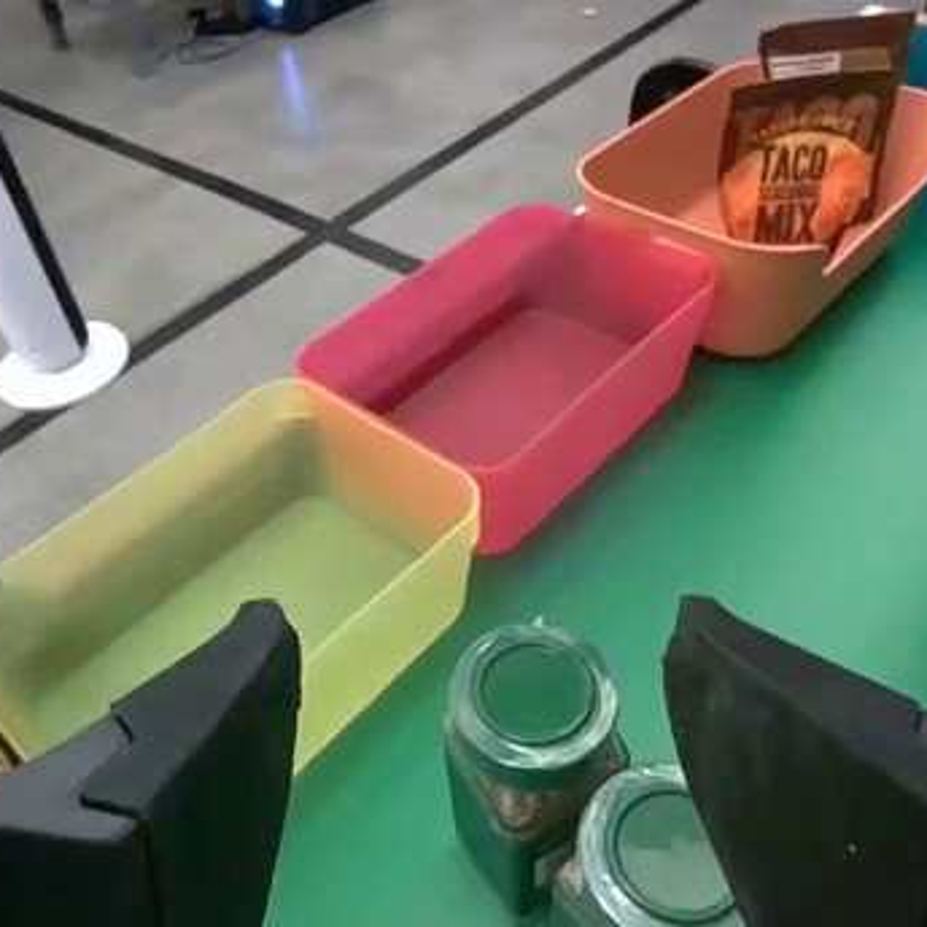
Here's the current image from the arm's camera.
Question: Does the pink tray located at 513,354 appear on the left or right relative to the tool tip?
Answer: Right

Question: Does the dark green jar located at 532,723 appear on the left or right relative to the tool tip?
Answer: Right

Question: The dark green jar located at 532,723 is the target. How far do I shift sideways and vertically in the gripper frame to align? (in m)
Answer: 0.025 m right, 0.080 m down

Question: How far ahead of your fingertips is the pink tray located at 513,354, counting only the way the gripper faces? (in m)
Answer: 0.401 m

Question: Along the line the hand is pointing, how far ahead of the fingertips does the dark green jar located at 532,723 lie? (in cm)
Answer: 9.9 cm

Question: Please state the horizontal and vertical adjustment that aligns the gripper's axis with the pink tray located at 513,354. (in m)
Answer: 0.054 m right, 0.041 m down

